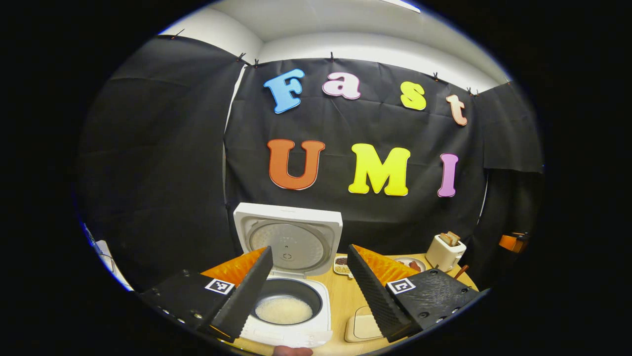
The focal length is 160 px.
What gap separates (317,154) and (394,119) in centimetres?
50.2

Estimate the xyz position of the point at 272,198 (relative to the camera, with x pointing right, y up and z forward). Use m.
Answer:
(-0.232, -0.113, 0.846)

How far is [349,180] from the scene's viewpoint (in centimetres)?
81.8

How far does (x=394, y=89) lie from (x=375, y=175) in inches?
24.97

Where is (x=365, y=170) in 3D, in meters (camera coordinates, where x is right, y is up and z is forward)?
(0.268, 0.055, 0.806)

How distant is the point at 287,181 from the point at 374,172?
47.2cm

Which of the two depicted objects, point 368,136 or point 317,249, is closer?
point 317,249

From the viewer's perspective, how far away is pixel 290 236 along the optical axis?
309 mm

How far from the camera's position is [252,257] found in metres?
0.12

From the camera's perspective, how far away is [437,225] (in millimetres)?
698

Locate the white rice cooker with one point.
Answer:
(296, 331)

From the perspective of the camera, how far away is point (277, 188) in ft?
2.78

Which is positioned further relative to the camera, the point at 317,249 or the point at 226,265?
the point at 317,249

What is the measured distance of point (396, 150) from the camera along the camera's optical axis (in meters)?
0.77

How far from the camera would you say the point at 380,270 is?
8.9 centimetres

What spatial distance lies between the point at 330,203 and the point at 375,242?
368 mm

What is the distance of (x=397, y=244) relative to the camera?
2.467ft

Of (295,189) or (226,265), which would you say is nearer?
(226,265)
